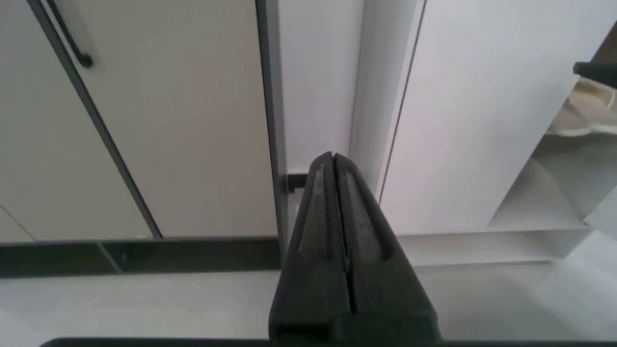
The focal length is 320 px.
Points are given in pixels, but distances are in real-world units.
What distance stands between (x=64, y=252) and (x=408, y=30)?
0.746m

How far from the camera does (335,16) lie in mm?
560

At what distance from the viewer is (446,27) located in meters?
0.335

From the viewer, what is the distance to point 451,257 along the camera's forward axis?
700 mm

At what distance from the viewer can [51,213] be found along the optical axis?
1.721 ft

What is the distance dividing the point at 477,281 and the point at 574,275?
22.2cm

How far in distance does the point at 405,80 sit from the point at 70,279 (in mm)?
761

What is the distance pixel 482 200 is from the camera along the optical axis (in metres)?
0.546

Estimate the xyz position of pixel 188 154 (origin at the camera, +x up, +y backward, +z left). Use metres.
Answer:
(0.033, -0.445, 0.164)

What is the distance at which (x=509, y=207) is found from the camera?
0.635m

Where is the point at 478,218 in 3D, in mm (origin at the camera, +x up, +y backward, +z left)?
(-75, -582, -323)

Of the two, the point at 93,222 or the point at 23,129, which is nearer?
the point at 23,129

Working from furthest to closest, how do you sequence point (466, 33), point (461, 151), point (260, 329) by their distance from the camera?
point (260, 329) → point (461, 151) → point (466, 33)

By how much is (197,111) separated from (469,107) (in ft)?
1.151

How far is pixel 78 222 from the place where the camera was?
21.32 inches

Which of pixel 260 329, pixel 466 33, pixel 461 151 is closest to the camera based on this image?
pixel 466 33

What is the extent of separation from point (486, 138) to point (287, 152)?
1.460ft

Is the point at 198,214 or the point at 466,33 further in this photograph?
the point at 198,214

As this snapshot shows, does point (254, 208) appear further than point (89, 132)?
Yes

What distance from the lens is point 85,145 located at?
428 millimetres

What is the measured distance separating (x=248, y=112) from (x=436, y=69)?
0.765 feet

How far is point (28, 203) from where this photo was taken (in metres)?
0.509

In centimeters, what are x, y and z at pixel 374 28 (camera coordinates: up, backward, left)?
(23.3, -48.7, -10.8)
